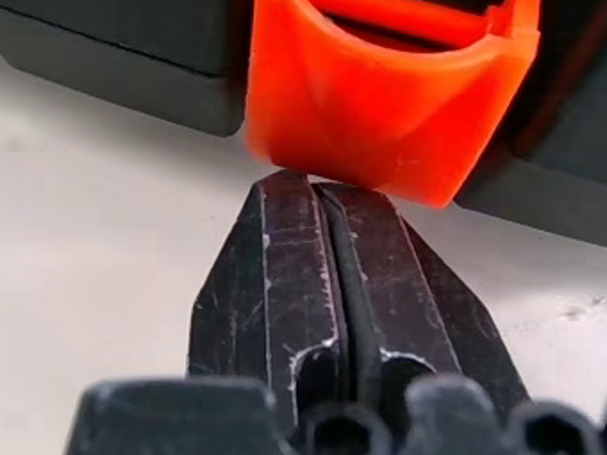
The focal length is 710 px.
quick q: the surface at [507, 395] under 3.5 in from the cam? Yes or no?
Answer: yes
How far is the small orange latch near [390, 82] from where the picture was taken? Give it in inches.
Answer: 2.6 in
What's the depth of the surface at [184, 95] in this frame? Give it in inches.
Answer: 3.6 in
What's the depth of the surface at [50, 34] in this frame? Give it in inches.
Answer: 3.4 in
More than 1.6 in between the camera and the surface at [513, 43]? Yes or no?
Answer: yes
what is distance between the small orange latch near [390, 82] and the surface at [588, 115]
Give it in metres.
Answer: 0.022 m
